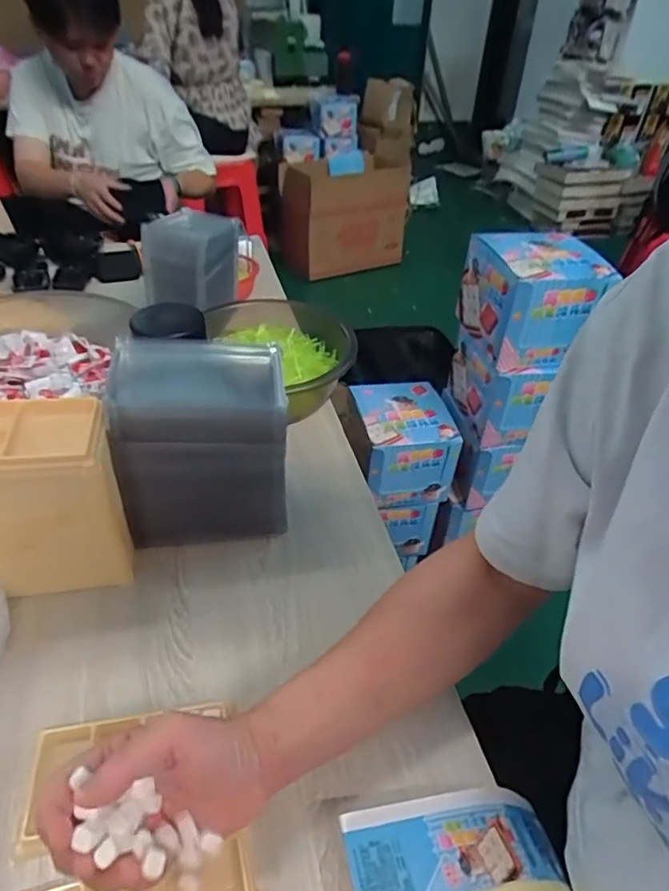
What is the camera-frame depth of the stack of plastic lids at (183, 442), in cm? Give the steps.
Edges: (191, 340), (191, 544)
Real size across the view: about 18.4 cm
Size in the image = 544 - 340 = 204 px
Focal length: about 570 px
Depth = focal length * real size / size in the image = 570 * 18.4 / 204 = 51.4 cm
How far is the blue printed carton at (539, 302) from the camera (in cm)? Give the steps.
Edges: (461, 279), (621, 279)
Real size across the view: about 22.8 cm
Size in the image = 621 - 461 = 160 px
Depth = focal length * real size / size in the image = 570 * 22.8 / 160 = 81.2 cm
